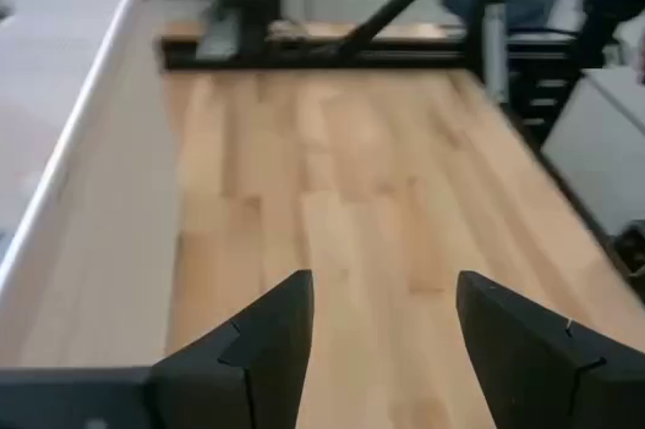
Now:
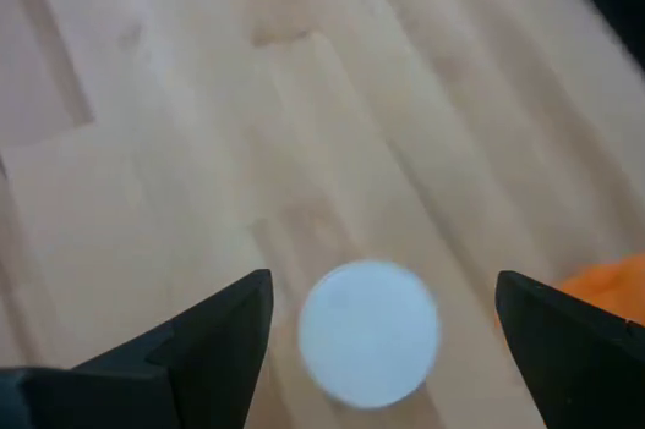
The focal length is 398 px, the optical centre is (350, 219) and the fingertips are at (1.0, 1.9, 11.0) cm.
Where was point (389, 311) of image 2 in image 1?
out of view
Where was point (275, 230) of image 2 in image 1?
[404, 419]
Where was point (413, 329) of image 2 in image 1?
out of view
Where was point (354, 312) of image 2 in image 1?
out of view
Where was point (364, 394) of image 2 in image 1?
out of view
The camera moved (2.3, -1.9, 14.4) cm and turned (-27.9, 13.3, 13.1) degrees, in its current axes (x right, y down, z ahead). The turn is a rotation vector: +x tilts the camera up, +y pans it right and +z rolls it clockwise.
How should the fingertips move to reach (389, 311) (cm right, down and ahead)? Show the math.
In image 1: out of view, so can't triangulate
Estimated depth ≈ 16.7 cm
Right of the camera = (x - centre x) × depth / focal length = (389 - 350) × 16.7 / 398 = 1.6 cm
Down from the camera = (y - centre y) × depth / focal length = (311 - 219) × 16.7 / 398 = 3.9 cm
From the fingertips = (right, down, depth) - fingertips = (1.6, 3.9, 16.7) - (1.0, 1.9, 11.0) = (0.6, 2.0, 5.7) cm
Between the fingers? no
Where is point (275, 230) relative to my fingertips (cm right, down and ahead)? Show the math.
In image 1: (404, 419)
Lens distortion: small
Corrected for the turn = (404, 419) rotated by (27.9, -13.3, -13.1) degrees = (327, 205)
Parallax in x = 327 - 275 = 52 px
Pixels from centre = 327 - 350 = -23 px
Depth = (focal length × move right - pixels from centre × move ahead) / parallax = (398 × 2.3 - (-23) × 14.4) / 52 = (915.4 - (-331.2)) / 52 = 1246.6 / 52 = 24.0 cm
Right of the camera = (x - centre x) × depth / focal length = (275 - 350) × 24.0 / 398 = -4.5 cm
Down from the camera = (y - centre y) × depth / focal length = (230 - 219) × 24.0 / 398 = 0.7 cm
From the fingertips = (right, down, depth) - fingertips = (-4.5, 0.7, 24.0) - (1.0, 1.9, 11.0) = (-5.5, -1.2, 13.0) cm
Between the fingers? no
